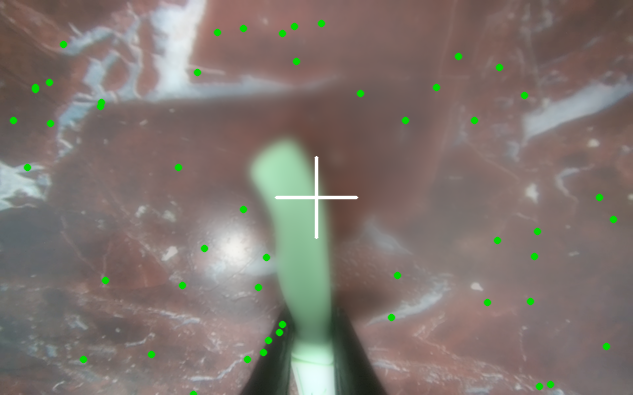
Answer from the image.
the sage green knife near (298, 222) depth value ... 8 cm
